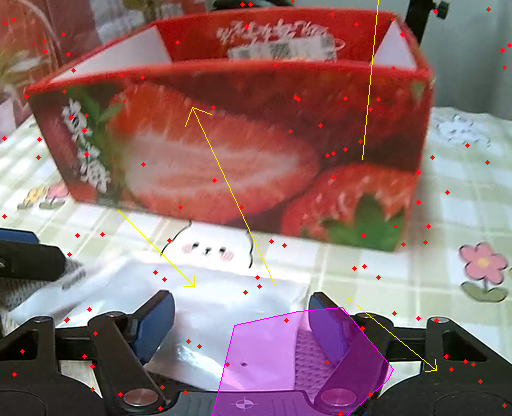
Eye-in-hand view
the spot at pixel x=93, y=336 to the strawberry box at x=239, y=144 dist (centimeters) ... 15.1
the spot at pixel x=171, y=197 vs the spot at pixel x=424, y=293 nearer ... spot at pixel x=424, y=293
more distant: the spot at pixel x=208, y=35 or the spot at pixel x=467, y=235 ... spot at pixel x=208, y=35
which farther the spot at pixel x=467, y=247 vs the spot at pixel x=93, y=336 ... spot at pixel x=467, y=247
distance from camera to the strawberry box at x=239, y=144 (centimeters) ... 20.5
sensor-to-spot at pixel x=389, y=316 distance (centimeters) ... 18.9
